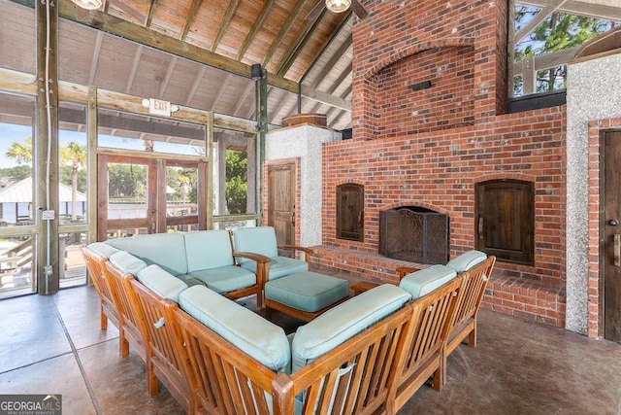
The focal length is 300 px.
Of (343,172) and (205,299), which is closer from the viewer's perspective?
(205,299)

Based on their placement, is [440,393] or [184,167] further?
[184,167]

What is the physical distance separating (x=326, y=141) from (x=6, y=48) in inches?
188

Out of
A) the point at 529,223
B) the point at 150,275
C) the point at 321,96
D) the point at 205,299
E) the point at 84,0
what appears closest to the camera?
the point at 205,299

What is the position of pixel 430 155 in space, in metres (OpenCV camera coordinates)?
(1.72, -0.74, 4.33)

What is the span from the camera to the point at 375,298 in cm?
143

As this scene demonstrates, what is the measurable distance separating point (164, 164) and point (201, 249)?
2.42 m

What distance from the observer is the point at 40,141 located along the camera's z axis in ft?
13.0

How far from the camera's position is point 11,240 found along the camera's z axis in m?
3.93

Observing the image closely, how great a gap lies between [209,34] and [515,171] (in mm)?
5447

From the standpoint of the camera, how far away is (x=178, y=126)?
536 centimetres

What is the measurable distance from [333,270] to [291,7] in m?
4.96

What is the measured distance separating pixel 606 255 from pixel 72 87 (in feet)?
21.4

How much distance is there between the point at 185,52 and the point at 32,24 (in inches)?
78.7

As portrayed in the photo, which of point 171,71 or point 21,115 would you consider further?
point 171,71

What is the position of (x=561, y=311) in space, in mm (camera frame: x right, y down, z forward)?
(2508, 1038, 3021)

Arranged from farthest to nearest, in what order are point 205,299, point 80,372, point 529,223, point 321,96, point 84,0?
1. point 321,96
2. point 529,223
3. point 84,0
4. point 80,372
5. point 205,299

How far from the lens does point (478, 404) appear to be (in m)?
1.93

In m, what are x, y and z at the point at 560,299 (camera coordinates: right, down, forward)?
(2.50, 0.92, 3.02)

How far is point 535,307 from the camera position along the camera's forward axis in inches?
125

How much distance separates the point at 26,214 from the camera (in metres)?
4.03

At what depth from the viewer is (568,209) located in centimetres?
293

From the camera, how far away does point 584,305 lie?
2.85 meters
